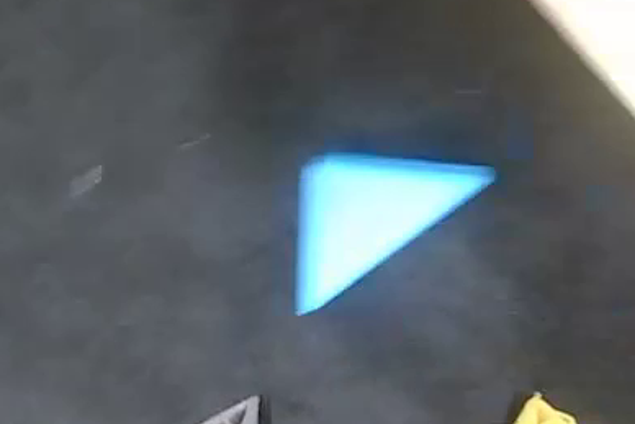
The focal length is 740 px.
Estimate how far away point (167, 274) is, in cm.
17.4
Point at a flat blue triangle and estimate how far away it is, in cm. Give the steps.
Position in the image: (373, 218)
Opposite edges: (331, 154), (400, 249)
Size in pixels = √((400 - 331)² + (249 - 154)²) = 117 px
Physical size ≈ 2.6 cm
Depth = focal length · physical size / size in pixels = 740 · 2.6 / 117 = 16.4 cm
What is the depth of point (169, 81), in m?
0.157
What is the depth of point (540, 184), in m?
0.160
